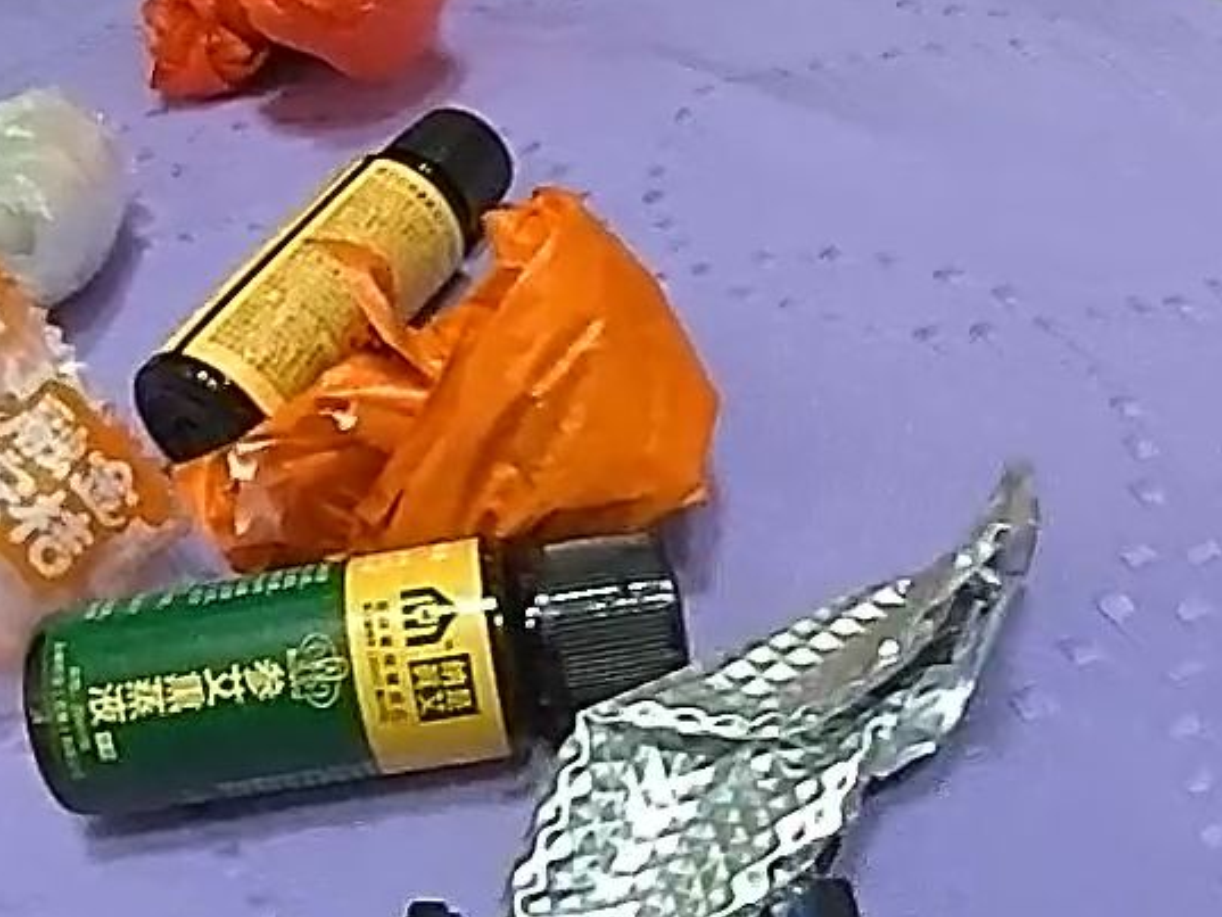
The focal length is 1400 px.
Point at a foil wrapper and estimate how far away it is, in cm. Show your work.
Location: (745, 802)
Edge pixels: (621, 697), (833, 854)
Size in pixels = sqrt((833 - 621)^2 + (854 - 697)^2) = 264 px
Real size: about 2.5 cm
Depth = focal length * real size / size in pixels = 1400 * 2.5 / 264 = 13.3 cm
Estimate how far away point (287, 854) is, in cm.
14.7
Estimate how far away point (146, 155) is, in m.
0.259
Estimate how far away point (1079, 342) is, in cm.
18.5
